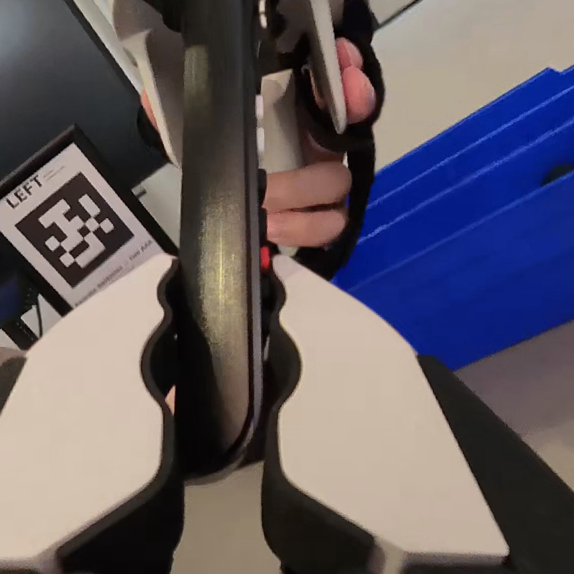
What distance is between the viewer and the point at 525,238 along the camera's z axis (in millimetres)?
347

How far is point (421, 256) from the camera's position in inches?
13.87

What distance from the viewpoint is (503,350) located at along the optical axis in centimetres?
39.8

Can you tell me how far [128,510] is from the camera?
67 mm

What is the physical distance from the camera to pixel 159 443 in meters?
0.076

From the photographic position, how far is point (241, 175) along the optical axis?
12.1 cm

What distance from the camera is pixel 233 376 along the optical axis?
0.366 ft

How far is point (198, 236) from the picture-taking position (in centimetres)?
11.9

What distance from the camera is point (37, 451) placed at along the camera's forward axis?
73 mm
